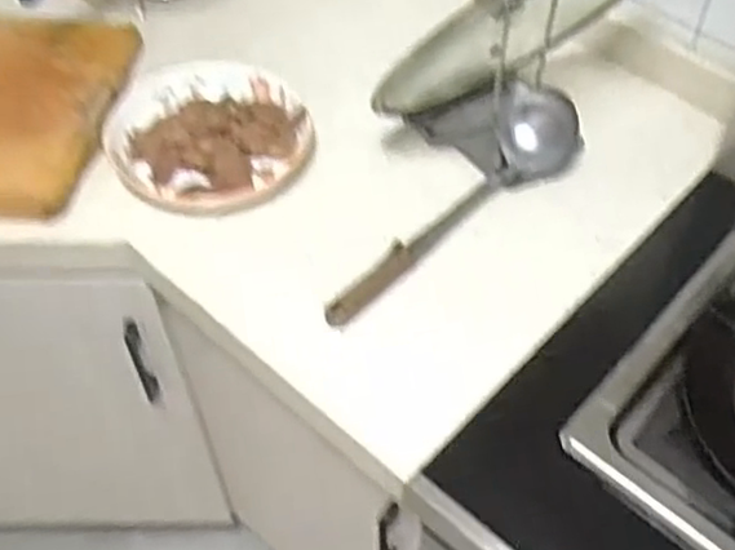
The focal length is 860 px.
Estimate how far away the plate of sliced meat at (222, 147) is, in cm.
89.0
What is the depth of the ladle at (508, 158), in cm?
82.2
